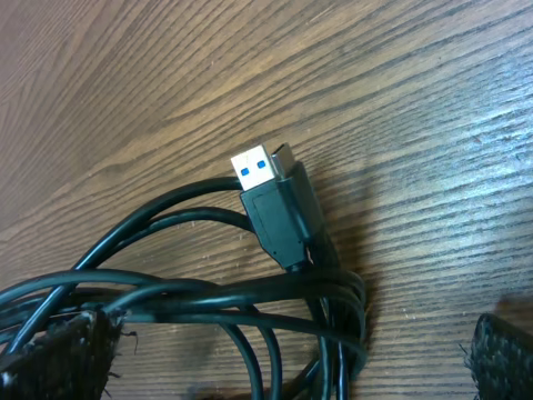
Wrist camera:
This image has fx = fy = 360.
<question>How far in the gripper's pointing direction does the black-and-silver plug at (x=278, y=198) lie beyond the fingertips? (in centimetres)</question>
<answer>2.4 cm.</answer>
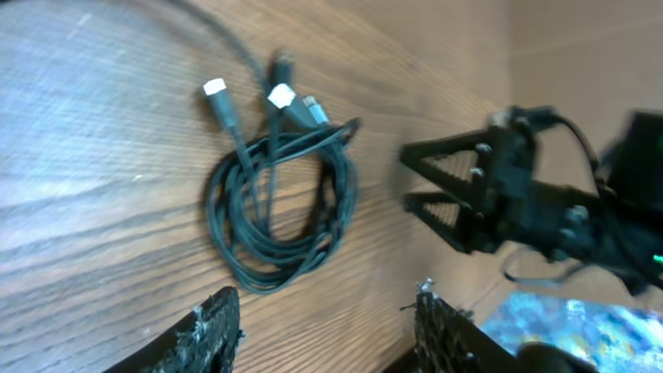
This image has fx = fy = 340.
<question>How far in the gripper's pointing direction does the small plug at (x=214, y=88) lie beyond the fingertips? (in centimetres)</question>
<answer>14.2 cm.</answer>
